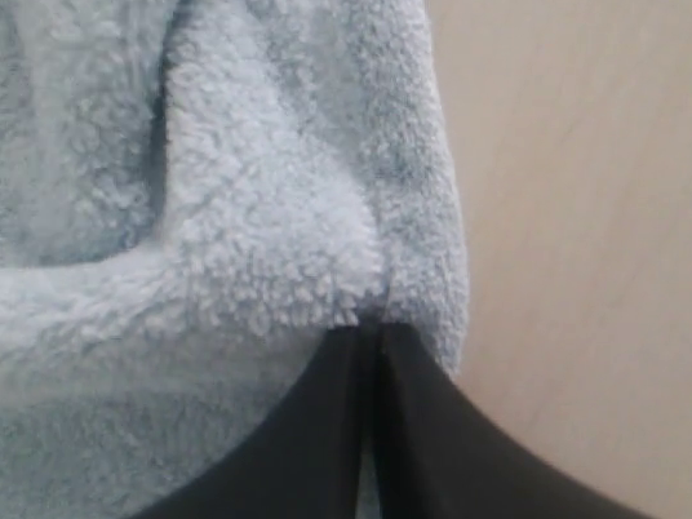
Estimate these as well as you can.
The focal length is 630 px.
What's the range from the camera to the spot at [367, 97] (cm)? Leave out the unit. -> 12.5
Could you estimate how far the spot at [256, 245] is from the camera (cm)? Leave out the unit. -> 11.8
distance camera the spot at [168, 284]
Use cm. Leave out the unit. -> 11.6
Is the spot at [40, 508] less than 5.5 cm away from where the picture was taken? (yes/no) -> no
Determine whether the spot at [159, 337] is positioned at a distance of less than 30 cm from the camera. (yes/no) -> yes
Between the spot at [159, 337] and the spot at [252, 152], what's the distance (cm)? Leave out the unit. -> 3.8
